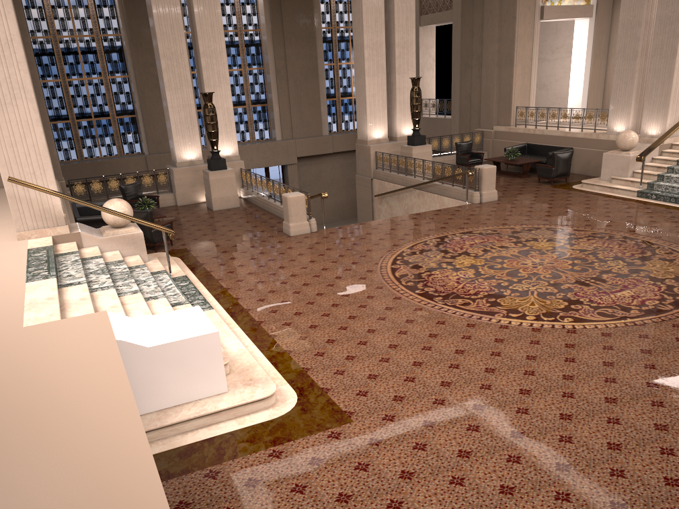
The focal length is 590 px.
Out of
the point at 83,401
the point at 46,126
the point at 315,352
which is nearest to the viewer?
the point at 83,401

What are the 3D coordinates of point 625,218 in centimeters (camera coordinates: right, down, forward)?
(575, -72, 1207)

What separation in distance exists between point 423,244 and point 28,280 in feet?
21.9

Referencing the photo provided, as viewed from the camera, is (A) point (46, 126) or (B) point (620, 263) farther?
(A) point (46, 126)

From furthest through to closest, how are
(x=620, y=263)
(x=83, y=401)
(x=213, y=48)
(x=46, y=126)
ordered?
1. (x=213, y=48)
2. (x=46, y=126)
3. (x=620, y=263)
4. (x=83, y=401)

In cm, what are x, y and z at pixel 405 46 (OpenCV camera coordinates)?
(196, -610, 1835)

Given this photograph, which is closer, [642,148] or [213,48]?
[642,148]

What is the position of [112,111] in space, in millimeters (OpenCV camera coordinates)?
(-8160, -5104, 22019)

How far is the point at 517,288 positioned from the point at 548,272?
0.88 meters

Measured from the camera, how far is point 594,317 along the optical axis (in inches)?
294

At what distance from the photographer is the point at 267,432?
5.35 m

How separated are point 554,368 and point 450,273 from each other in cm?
342

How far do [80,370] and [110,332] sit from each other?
0.75 metres

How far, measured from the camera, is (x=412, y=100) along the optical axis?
17369 mm

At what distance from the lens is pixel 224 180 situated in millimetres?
15236

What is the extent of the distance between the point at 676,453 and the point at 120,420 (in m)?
4.34

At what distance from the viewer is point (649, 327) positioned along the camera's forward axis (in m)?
7.04

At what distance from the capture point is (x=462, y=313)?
7.82 m

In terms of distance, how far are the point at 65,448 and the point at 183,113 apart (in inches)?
533

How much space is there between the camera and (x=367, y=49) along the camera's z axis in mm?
17843

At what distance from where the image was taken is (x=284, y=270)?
1008cm

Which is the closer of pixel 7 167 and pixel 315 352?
pixel 315 352

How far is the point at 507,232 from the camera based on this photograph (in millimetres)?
11564
